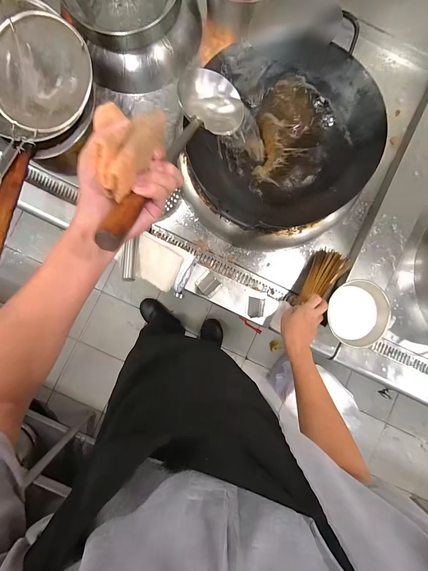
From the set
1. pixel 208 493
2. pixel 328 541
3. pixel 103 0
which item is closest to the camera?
pixel 328 541

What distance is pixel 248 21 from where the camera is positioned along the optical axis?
71.6cm

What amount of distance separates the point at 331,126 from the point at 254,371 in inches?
49.53

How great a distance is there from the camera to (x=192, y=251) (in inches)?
30.98

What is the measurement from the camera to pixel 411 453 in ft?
4.978

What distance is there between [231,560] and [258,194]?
0.634m

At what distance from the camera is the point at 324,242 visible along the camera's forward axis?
803mm

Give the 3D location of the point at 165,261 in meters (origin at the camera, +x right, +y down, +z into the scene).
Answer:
(-0.128, -0.065, 0.698)

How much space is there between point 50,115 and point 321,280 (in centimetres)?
78.7

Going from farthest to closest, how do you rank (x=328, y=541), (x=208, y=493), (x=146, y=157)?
(x=146, y=157)
(x=208, y=493)
(x=328, y=541)

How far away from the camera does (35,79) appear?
0.617m

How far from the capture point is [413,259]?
0.802 meters

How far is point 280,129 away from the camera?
2.110 ft

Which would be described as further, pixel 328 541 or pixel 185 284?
pixel 185 284

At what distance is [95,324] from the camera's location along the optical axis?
1.509 metres

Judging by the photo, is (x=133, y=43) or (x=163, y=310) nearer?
(x=133, y=43)

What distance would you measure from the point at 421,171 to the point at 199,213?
66.1cm

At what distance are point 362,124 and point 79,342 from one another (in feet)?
5.200

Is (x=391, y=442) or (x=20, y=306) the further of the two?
(x=391, y=442)

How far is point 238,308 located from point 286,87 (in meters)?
0.570

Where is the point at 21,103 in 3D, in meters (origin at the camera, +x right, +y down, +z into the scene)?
(-0.453, -0.430, 0.616)

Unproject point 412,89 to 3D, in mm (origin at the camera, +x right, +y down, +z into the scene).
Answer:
(612, -601, 804)

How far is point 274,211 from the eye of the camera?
0.644 metres
